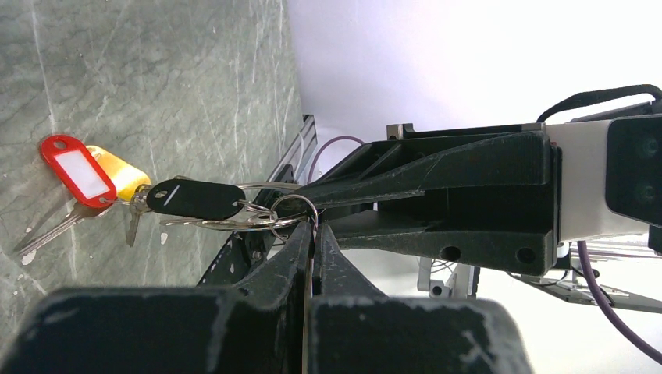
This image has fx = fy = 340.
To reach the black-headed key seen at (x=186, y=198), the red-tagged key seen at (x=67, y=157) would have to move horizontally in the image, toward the right.
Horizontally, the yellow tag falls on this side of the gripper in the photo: left
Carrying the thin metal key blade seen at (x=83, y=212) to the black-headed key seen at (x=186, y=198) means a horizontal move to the right in the frame.
